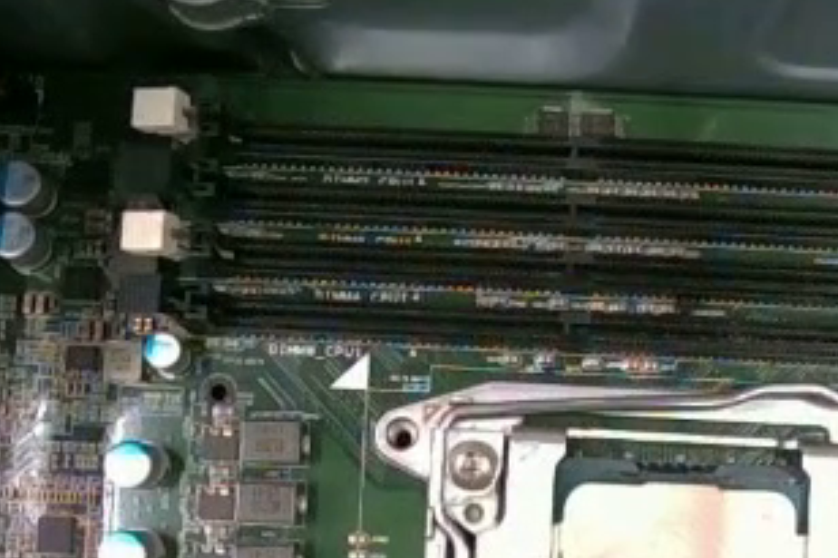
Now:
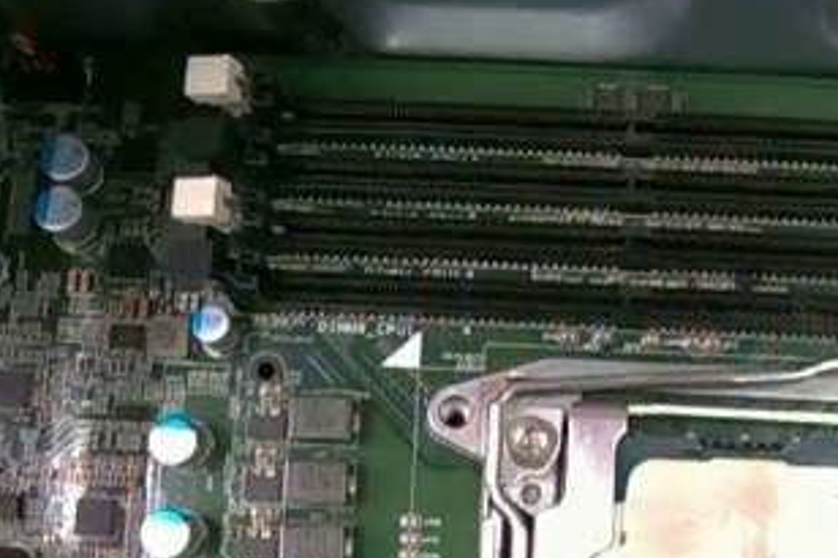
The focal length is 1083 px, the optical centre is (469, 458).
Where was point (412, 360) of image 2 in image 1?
[360, 382]
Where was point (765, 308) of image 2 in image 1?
[702, 333]
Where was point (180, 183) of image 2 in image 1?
[129, 216]
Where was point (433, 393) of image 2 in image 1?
[381, 414]
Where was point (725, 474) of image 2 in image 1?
[658, 496]
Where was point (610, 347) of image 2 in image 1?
[552, 369]
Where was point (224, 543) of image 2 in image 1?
out of view
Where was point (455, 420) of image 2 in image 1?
[402, 441]
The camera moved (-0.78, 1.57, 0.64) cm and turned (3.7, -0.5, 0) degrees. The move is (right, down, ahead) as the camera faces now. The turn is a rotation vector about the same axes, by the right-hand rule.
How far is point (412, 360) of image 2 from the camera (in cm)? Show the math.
Match in image 1: (360, 382)
Lens distortion: small
With the camera's turn undone = (360, 382) rotated by (-3.7, 0.5, 0) degrees = (370, 452)
Shift in y = 452 - 360 = 92 px
Pixels from centre = 452 - 458 = -6 px
Depth = (focal length * move down - pixels from centre * move ahead) / shift = (1083 * 1.57 - (-6) * 0.64) / 92 = (1700.31 - (-3.84)) / 92 = 1704.15 / 92 = 18.5 cm
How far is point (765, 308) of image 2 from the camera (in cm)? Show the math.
Match in image 1: (702, 333)
Lens distortion: small
With the camera's turn undone = (702, 333) rotated by (-3.7, 0.5, 0) degrees = (711, 403)
Shift in y = 403 - 308 = 95 px
Pixels from centre = 403 - 458 = -55 px
Depth = (focal length * move down - pixels from centre * move ahead) / shift = (1083 * 1.57 - (-55) * 0.64) / 95 = (1700.31 - (-35.2)) / 95 = 1735.51 / 95 = 18.3 cm
